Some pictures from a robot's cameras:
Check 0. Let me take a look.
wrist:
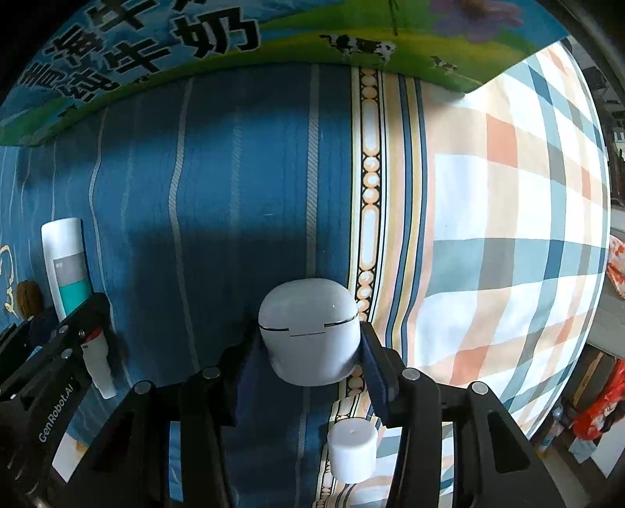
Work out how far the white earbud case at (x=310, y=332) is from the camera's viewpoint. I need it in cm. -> 9.4 centimetres
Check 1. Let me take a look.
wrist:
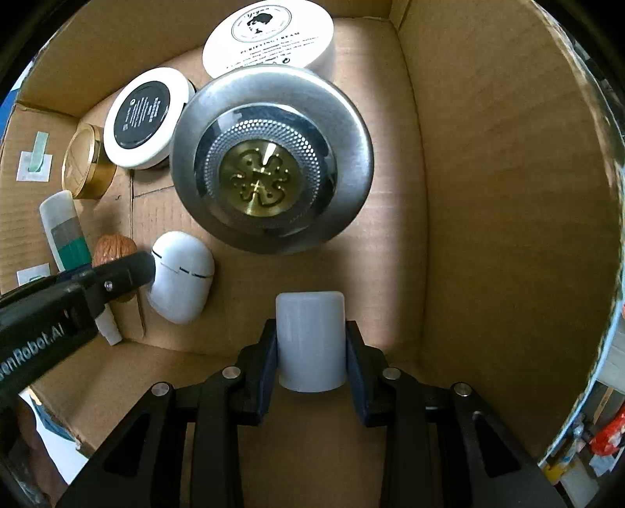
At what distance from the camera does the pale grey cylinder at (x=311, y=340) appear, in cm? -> 9.3 centimetres
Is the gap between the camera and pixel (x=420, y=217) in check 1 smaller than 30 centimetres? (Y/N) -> Y
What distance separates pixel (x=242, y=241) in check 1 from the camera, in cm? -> 9.7 centimetres
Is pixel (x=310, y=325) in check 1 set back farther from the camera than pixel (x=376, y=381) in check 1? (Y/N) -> Y
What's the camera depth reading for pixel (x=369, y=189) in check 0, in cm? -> 10.4 centimetres
